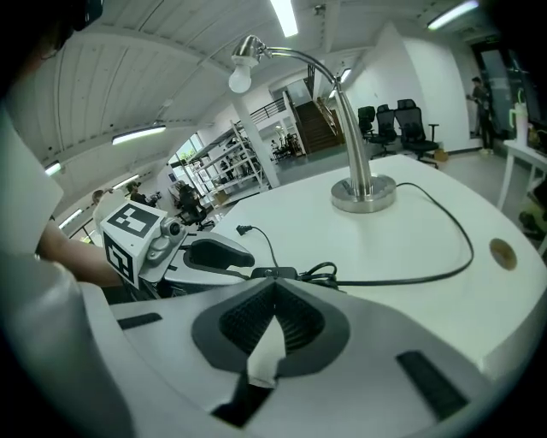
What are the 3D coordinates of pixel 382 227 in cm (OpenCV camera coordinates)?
(18.4, 1.6, 18.3)

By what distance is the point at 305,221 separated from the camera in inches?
11.74

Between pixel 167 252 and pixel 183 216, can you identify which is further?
pixel 183 216

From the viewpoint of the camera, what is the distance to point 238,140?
2922 mm

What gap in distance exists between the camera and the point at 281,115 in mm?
6673

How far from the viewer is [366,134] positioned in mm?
2836

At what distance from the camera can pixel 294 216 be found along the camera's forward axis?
13.20 inches

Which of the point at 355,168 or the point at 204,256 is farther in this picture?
the point at 355,168

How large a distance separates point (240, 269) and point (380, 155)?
11.674 feet

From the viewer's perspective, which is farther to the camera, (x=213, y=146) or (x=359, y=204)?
(x=213, y=146)

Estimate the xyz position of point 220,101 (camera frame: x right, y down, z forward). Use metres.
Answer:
(-1.454, -3.108, 2.629)

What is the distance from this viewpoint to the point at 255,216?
1.440 feet

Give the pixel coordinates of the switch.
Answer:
(274, 275)

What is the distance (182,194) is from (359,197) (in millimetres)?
3365

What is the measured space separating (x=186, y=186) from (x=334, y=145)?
16.788 ft

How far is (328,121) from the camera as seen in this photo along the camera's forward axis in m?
4.463

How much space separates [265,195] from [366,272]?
1.689 feet

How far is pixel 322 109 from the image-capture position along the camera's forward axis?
15.368 feet
